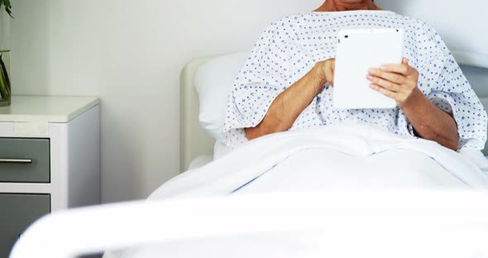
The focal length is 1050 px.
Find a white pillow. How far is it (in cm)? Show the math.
Position in the image: (217, 90)
Edges: (207, 131), (226, 54)
Size in the image = √((226 − 207)² + (131 − 54)²) = 79 px
Actual size ≈ 24.6 cm
Distance from the camera = focal length × actual size ÷ size in the image = 1050 × 24.6 ÷ 79 = 327.0 cm
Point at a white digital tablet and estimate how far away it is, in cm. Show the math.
Position in the image: (359, 65)
Edges: (346, 108), (379, 29)
Size in the image = √((379 − 346)² + (108 − 29)²) = 86 px
Actual size ≈ 22.9 cm
Distance from the camera = focal length × actual size ÷ size in the image = 1050 × 22.9 ÷ 86 = 279.6 cm
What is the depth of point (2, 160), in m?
3.081
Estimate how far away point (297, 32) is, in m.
3.108
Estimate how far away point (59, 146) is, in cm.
309.3
